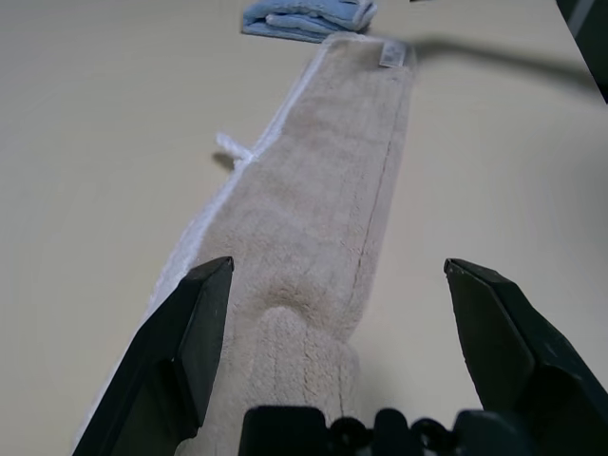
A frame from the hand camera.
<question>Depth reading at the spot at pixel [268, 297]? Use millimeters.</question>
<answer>214 mm.</answer>
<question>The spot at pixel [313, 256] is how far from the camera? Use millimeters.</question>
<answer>233 mm.</answer>
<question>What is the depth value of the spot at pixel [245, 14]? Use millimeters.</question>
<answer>512 mm.</answer>
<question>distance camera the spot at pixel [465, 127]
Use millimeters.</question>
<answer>342 mm.</answer>
